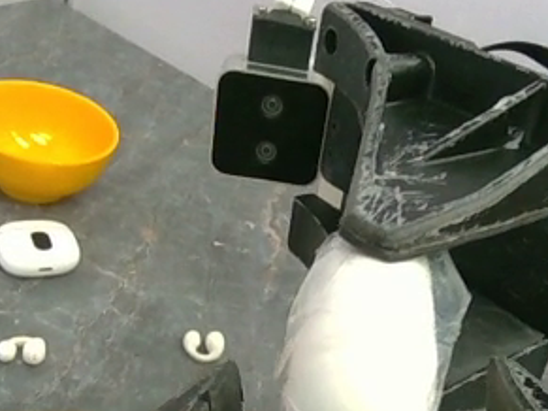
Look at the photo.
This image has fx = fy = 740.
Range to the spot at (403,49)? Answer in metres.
roughly 0.214 m

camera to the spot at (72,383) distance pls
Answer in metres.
roughly 0.464 m

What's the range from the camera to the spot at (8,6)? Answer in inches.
roughly 33.6 in

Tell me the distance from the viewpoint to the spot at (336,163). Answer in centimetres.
roughly 25.3 cm

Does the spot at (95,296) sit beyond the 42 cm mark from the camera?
yes

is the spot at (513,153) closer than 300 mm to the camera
yes

